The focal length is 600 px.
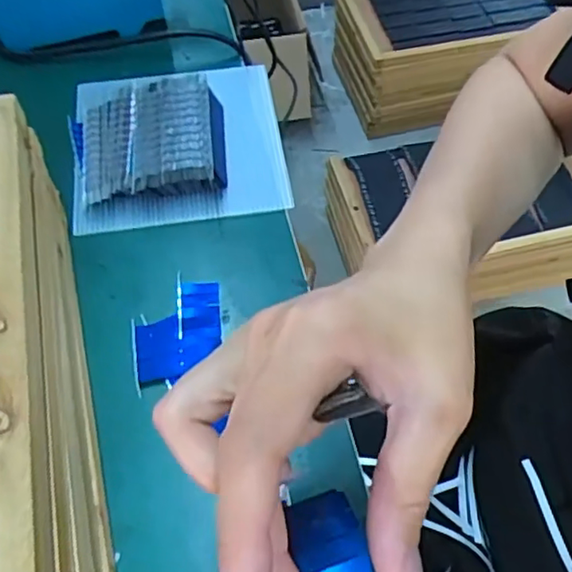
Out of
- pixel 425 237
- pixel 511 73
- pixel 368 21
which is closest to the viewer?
pixel 425 237

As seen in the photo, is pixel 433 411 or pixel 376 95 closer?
pixel 433 411

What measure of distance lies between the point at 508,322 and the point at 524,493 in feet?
0.50

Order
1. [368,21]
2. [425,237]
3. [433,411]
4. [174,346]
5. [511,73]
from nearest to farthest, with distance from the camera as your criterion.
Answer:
[433,411], [425,237], [511,73], [174,346], [368,21]

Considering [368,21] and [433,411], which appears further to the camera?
[368,21]

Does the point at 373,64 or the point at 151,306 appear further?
the point at 373,64

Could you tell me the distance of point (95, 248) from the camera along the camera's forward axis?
0.41 meters

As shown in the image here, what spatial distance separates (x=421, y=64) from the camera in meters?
1.29

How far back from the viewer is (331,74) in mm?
1521

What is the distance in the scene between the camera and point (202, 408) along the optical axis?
19.2 cm

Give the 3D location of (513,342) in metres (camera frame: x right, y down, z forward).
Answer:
(0.184, 0.045, 0.485)

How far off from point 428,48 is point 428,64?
3.7cm

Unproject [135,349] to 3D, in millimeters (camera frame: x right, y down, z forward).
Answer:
(-93, 39, 374)

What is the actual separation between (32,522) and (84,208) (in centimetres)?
24.1

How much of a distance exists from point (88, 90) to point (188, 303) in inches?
8.13

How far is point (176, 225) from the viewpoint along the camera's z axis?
422 mm

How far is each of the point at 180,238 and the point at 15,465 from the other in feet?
0.71

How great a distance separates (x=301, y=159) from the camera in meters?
1.42

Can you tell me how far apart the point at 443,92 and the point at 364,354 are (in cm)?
134.5

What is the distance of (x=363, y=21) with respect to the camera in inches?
50.54

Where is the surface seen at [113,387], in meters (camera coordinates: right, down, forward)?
(-0.103, 0.061, 0.359)

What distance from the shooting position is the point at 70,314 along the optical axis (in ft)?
1.17

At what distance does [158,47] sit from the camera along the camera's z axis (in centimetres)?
50.8
